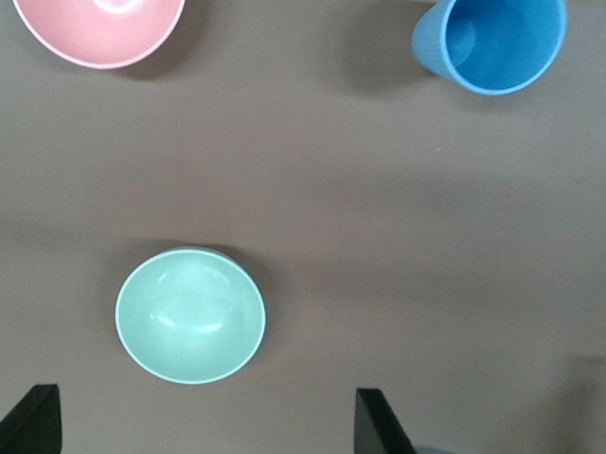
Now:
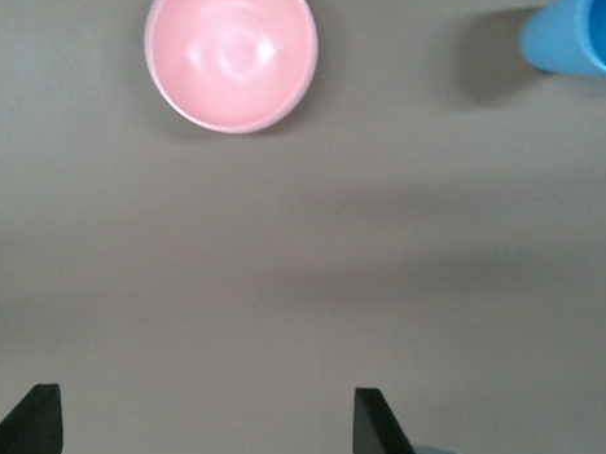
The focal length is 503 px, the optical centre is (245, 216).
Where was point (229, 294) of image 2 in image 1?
[77, 236]
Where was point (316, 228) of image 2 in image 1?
[174, 186]
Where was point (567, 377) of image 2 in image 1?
[397, 376]
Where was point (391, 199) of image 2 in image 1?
[255, 172]
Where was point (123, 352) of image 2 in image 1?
out of view
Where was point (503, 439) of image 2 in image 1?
[326, 423]
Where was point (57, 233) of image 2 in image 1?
out of view
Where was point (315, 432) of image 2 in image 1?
[146, 387]
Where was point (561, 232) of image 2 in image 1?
[416, 237]
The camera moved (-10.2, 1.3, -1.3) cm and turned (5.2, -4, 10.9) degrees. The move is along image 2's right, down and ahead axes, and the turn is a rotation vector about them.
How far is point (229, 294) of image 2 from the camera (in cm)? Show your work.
In image 1: (77, 236)
Lens distortion: small
Without the rotation = (77, 236) rotated by (-5.2, 4, -10.9) degrees = (124, 309)
Disparity in x = 124 - 229 = -105 px
Pixels from centre = 124 - 245 = -121 px
Depth = (focal length * move right - pixels from centre * move ahead) / disparity = (503 * (-10.2) - (-121) * (-1.3)) / (-105) = (-5130.6 - 157.3) / (-105) = -5287.9 / (-105) = 50.4 cm
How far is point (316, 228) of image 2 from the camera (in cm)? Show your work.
In image 1: (174, 186)
Lens distortion: small
Without the rotation = (174, 186) rotated by (-5.2, 4, -10.9) degrees = (209, 242)
Disparity in x = 209 - 316 = -107 px
Pixels from centre = 209 - 245 = -36 px
Depth = (focal length * move right - pixels from centre * move ahead) / disparity = (503 * (-10.2) - (-36) * (-1.3)) / (-107) = (-5130.6 - 46.8) / (-107) = -5177.4 / (-107) = 48.4 cm
